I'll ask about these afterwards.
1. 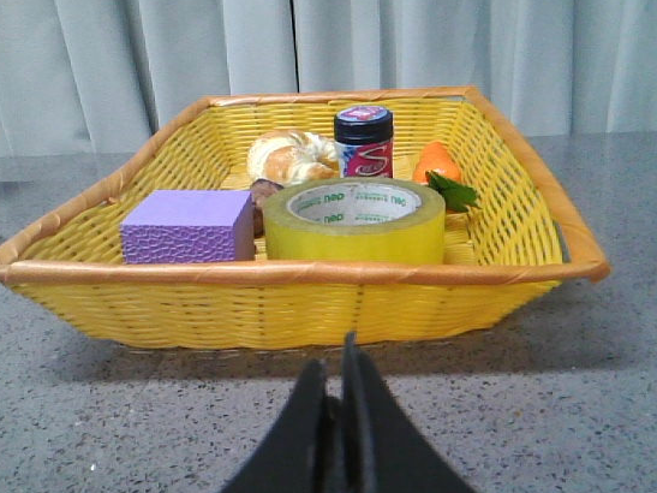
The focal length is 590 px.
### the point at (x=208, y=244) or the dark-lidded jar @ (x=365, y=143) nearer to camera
the point at (x=208, y=244)

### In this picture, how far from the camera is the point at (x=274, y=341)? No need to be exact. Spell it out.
twelve inches

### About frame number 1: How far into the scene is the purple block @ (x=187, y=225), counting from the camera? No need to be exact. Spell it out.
twelve inches

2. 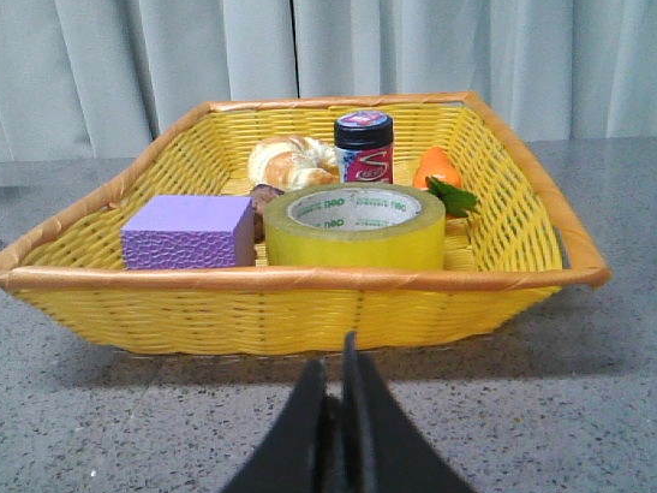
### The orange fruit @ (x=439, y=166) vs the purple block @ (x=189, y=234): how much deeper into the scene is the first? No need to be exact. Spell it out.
seven inches

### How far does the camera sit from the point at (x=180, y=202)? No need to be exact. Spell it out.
fourteen inches

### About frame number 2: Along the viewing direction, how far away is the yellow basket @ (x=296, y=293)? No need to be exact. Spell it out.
eleven inches

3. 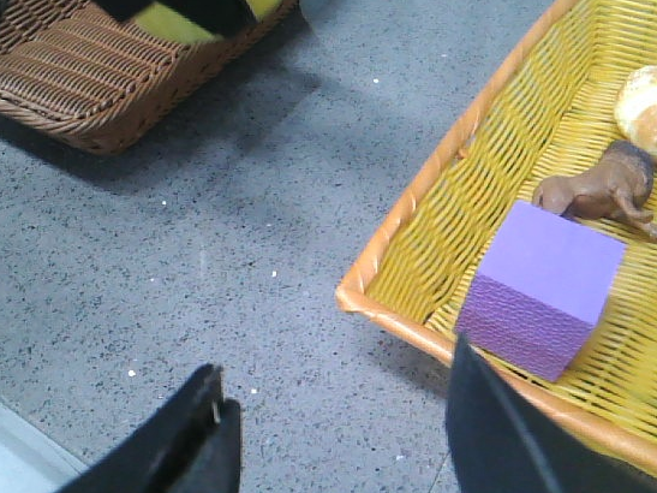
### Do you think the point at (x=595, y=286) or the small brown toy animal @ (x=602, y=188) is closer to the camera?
the point at (x=595, y=286)

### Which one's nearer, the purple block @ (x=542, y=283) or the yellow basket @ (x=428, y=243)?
the purple block

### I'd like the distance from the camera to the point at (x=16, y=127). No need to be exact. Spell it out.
nineteen inches

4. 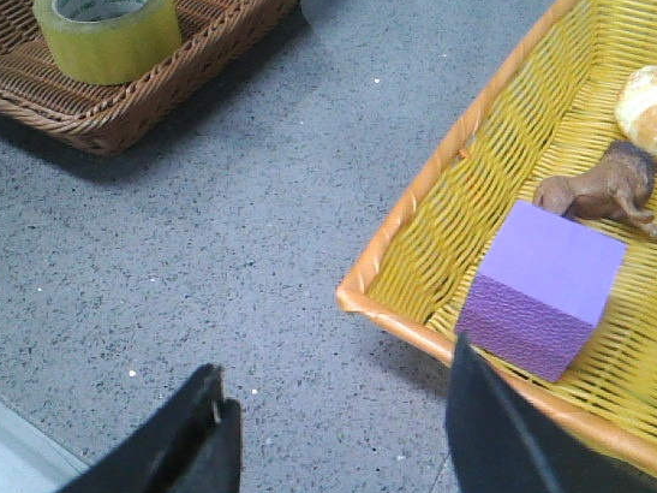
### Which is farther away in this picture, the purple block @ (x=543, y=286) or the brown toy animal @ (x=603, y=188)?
the brown toy animal

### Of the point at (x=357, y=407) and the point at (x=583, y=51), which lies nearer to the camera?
the point at (x=357, y=407)

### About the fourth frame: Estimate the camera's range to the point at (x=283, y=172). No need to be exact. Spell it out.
eighteen inches

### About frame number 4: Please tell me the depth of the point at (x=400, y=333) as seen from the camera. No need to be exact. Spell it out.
eleven inches

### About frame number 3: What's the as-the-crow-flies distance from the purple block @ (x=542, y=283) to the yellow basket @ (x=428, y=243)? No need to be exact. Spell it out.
three inches

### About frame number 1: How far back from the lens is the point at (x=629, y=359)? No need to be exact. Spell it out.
eleven inches

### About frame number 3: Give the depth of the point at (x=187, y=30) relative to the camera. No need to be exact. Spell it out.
thirteen inches

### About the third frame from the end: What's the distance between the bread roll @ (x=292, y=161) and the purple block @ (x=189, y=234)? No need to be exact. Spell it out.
eight inches

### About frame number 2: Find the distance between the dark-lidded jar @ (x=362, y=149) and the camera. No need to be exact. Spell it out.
eighteen inches

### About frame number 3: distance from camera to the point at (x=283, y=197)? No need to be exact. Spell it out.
seventeen inches

